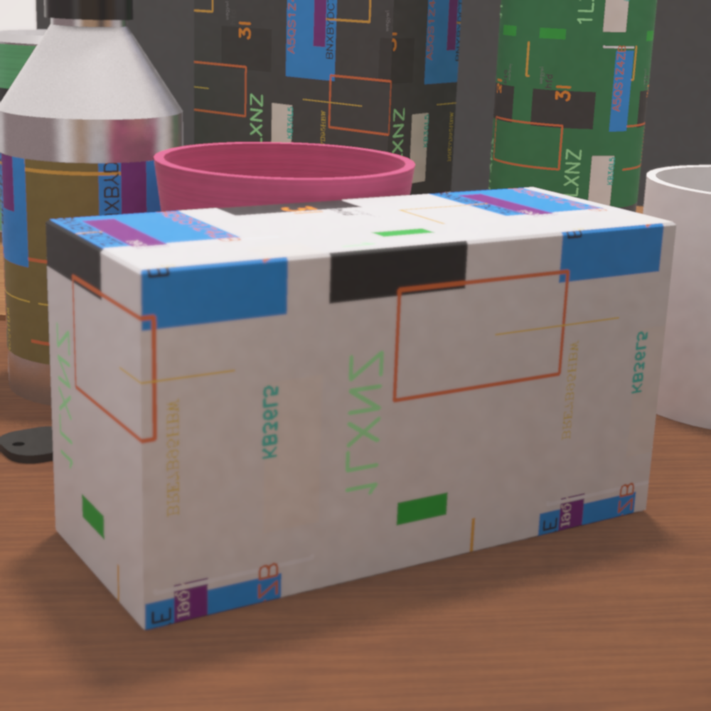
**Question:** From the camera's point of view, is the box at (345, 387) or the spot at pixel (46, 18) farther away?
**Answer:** the spot at pixel (46, 18)

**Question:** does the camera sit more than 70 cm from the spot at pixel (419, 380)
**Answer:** no

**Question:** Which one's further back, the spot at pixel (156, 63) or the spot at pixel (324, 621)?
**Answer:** the spot at pixel (156, 63)

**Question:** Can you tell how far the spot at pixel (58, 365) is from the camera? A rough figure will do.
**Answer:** 33 cm

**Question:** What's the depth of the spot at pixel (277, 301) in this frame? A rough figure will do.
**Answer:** 30 cm

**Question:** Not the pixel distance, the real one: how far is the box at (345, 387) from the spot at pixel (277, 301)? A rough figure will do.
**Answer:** 3 cm

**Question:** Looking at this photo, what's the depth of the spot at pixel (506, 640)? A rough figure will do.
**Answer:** 30 cm

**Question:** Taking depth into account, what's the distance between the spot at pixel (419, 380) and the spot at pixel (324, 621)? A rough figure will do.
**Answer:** 6 cm

